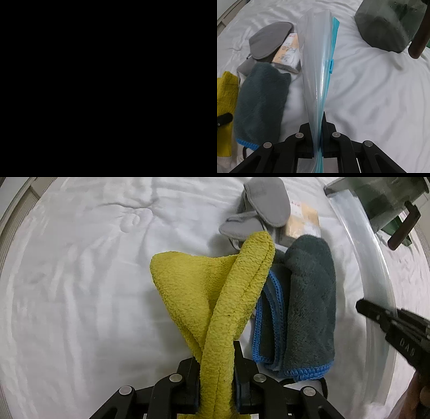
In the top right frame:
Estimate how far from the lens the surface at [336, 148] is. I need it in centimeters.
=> 6.4
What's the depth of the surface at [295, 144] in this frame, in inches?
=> 2.4
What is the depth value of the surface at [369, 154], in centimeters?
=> 5.2
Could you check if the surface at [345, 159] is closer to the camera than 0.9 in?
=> No.
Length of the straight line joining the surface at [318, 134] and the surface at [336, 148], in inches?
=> 0.8
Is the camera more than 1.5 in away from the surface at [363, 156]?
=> Yes.
